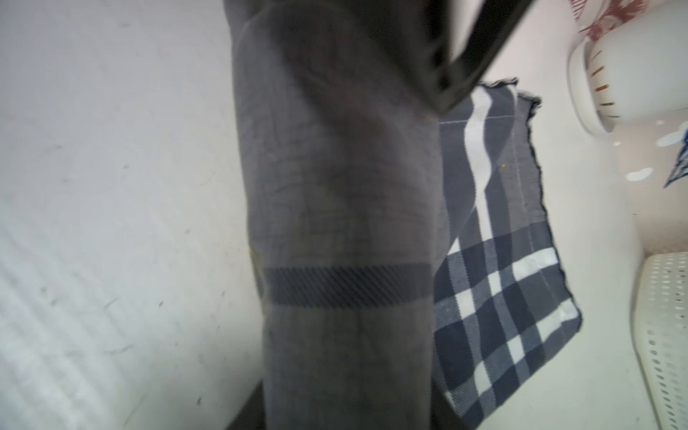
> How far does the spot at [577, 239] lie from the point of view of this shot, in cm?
Close to 28.0 cm.
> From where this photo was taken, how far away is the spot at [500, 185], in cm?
Roughly 17.3 cm.
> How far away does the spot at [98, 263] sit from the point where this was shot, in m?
Roughly 0.073 m from the viewpoint.
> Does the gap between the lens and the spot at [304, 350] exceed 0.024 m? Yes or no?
yes
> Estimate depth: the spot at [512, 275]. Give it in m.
Roughly 0.178 m from the viewpoint.
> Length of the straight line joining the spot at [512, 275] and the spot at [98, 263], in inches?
It's about 9.0 in.
